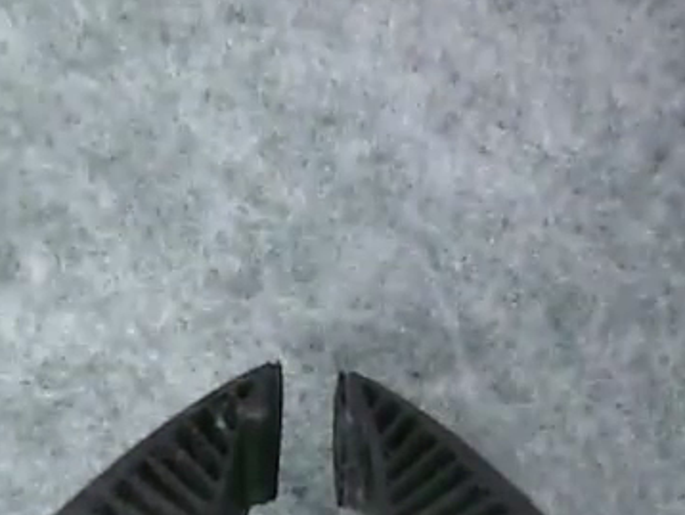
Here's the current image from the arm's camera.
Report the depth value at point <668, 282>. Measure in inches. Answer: Approximately 5.7 inches
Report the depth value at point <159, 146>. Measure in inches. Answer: Approximately 5.6 inches
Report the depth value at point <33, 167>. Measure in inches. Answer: Approximately 5.5 inches
